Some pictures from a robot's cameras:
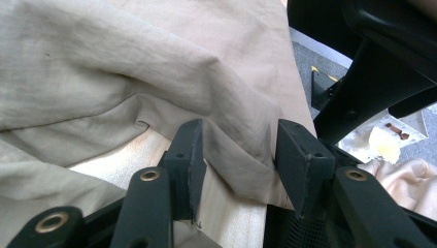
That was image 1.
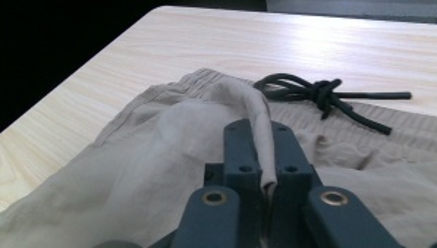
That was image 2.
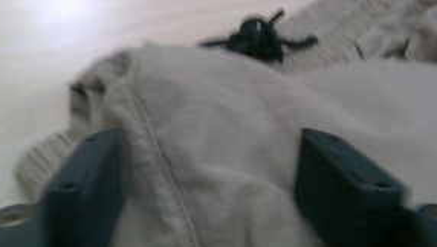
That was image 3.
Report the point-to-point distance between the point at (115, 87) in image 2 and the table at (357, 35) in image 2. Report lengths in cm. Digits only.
30.3
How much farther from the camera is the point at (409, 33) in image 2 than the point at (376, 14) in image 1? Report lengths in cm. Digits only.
13.4
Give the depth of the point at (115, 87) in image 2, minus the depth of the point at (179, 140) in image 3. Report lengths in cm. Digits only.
30.7
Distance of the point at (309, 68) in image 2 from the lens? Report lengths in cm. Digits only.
33.3
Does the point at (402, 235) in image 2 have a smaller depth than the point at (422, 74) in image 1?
yep
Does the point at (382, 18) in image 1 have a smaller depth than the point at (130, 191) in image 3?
nope
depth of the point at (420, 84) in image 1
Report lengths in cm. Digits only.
22.7
